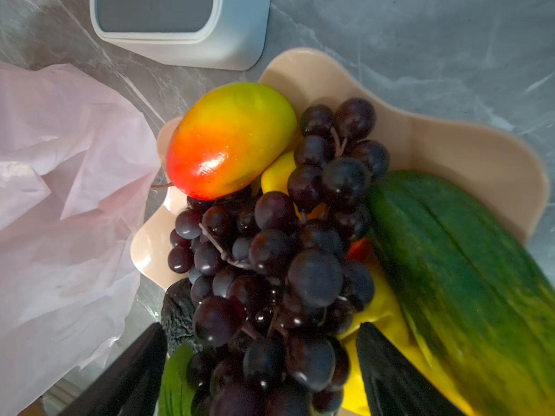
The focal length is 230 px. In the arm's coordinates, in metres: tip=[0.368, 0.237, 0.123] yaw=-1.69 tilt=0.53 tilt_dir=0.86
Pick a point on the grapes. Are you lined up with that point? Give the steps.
Grapes: at (274, 269)
Spot straight below the gripper: (266, 336)
Gap right in the image: about 0.003 m
Gap up in the image: about 0.027 m
Image right, in the arm's axes = (cos(yaw), sin(yaw)) = (cos(-1.69), sin(-1.69)) = (-0.119, -0.993)
Image up, in the arm's axes = (-sin(yaw), cos(yaw)) = (0.993, -0.119)
Move = gap right * image right + gap up * image up = 0.003 * (-0.119, -0.993) + 0.027 * (0.993, -0.119) = (0.026, -0.006) m
Target = tip + move = (0.368, 0.237) + (0.026, -0.006) = (0.394, 0.231) m
Distance to move = sqrt(0.026^2 + (-0.006)^2) = 0.027 m
Lined up (within 0.02 m)? 0.027 >= 0.02, so no
